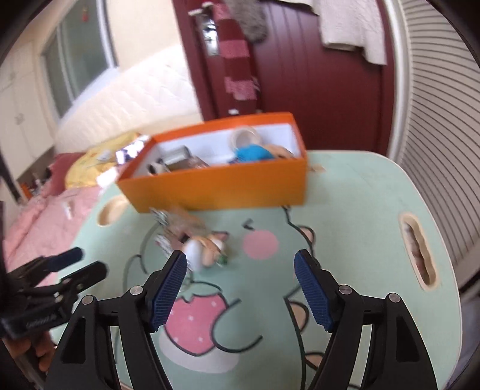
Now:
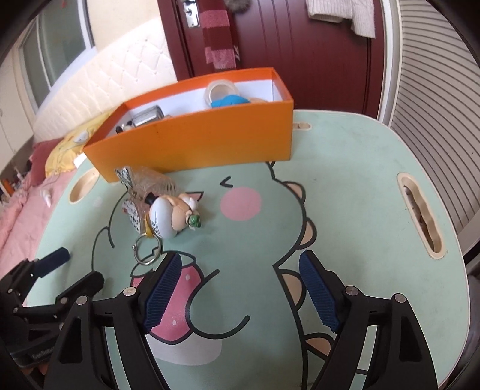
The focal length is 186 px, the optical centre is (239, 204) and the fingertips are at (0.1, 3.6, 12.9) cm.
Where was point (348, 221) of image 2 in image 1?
[350, 260]
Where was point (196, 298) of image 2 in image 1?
[220, 320]
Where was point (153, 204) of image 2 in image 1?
[186, 243]
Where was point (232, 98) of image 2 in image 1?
[255, 149]
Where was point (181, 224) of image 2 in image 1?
[210, 261]
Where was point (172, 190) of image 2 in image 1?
[202, 230]
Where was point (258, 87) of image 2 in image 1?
[277, 131]
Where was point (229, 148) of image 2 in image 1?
[252, 196]
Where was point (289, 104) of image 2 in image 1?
[303, 162]
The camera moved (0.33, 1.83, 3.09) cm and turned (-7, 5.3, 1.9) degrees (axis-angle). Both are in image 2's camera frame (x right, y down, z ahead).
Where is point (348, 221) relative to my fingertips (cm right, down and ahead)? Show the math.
Same point in image 1: (350, 260)
Lens distortion: too large to triangulate
Depth ≈ 13.2 cm
Right of the camera ≈ 8.9 cm
Down from the camera ≈ 1.4 cm
Offset = (right, down, depth) - fingertips = (8.9, 1.4, 13.2) - (0.1, 3.6, 12.9) = (8.8, -2.2, 0.3) cm
Between the fingers? no
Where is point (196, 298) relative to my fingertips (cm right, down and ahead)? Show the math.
Same point in image 1: (220, 320)
Lens distortion: too large to triangulate
Depth ≈ 11.4 cm
Right of the camera ≈ -3.0 cm
Down from the camera ≈ 6.5 cm
Offset = (right, down, depth) - fingertips = (-3.0, 6.5, 11.4) - (0.1, 3.6, 12.9) = (-3.1, 2.9, -1.5) cm
Between the fingers? no
